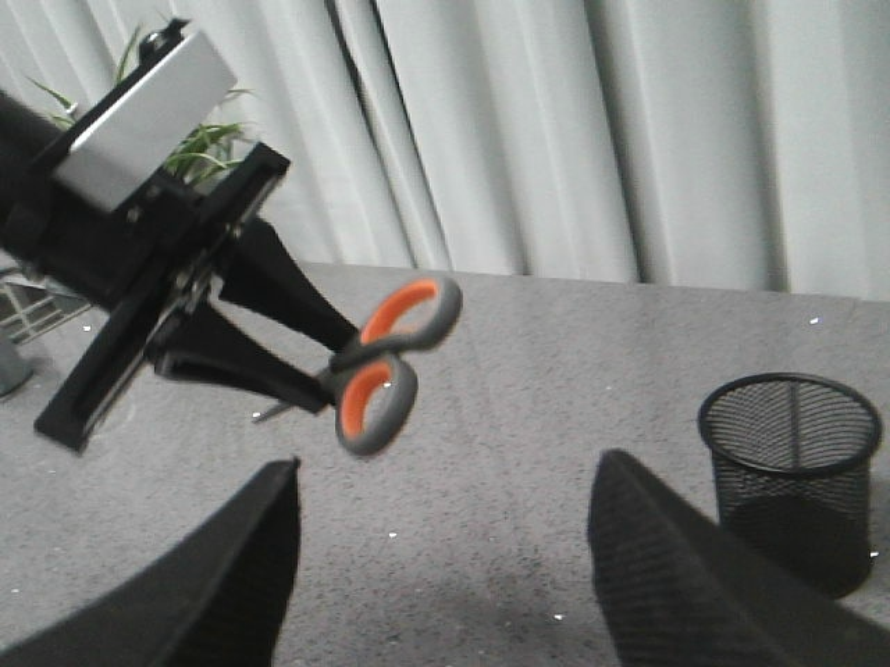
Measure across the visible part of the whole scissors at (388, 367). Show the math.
Physical span ≈ 8.6 cm
Endpoints: (335, 427), (459, 290)
Apparent span = √((459 − 335)² + (427 − 290)²) = 185 px
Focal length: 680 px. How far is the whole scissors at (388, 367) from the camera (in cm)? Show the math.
Depth = focal length × physical span / apparent span = 680 × 8.6 / 185 = 31.6 cm
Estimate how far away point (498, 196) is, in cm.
82.3
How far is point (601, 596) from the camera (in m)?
0.101
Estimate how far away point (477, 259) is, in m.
0.891
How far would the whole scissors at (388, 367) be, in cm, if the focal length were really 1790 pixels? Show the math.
Depth = focal length × physical span / apparent span = 1790 × 8.6 / 185 = 83.2 cm
